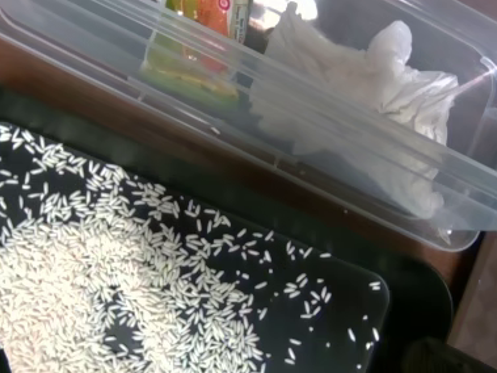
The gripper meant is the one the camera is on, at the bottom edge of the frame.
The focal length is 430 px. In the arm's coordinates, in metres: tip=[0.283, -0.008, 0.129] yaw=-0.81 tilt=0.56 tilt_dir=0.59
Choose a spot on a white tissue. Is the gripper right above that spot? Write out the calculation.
White tissue: pixel (367, 74)
Spot straight below the gripper: (173, 299)
Error right in the picture ≈ 0.094 m
Error up in the picture ≈ 0.115 m
Picture right, in the arm's axes = (cos(yaw), sin(yaw)) = (cos(-0.81), sin(-0.81)) = (0.689, -0.724)
Picture up, in the arm's axes = (-sin(yaw), cos(yaw)) = (0.724, 0.689)
Move = error right · picture right + error up · picture up = 0.094 · (0.689, -0.724) + 0.115 · (0.724, 0.689) = (0.148, 0.011) m
Goal = tip + move = (0.283, -0.008) + (0.148, 0.011) = (0.431, 0.003) m
Distance to move = √(0.148² + 0.011²) = 0.148 m
Lined up (within 0.02 m)? 0.148 ≥ 0.02, so no
